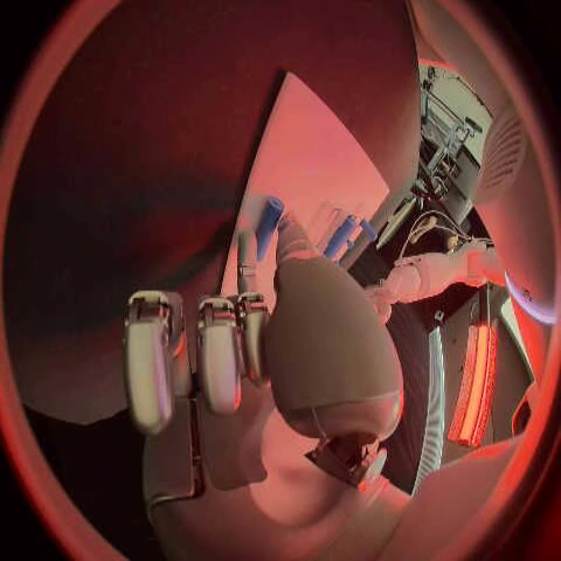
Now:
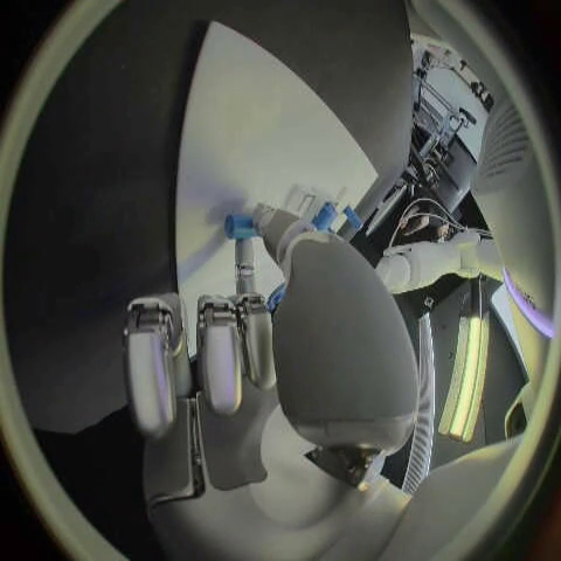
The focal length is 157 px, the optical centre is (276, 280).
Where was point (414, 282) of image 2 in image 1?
[423, 291]
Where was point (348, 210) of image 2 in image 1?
[364, 223]
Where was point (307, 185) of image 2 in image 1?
[333, 200]
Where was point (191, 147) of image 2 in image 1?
[259, 163]
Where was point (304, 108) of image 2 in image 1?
[336, 138]
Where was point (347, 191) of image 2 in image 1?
[363, 205]
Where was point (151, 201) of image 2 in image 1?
[220, 202]
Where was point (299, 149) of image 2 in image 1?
[330, 170]
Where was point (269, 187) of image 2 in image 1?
[306, 201]
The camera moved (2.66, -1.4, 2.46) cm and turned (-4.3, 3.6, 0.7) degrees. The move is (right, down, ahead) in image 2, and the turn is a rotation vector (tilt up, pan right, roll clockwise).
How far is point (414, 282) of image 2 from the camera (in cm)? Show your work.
In image 1: (423, 291)
Lens distortion: too large to triangulate
Estimated depth ≈ 35.8 cm
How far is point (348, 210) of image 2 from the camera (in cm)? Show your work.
In image 1: (364, 223)
Lens distortion: too large to triangulate
Estimated depth ≈ 26.5 cm
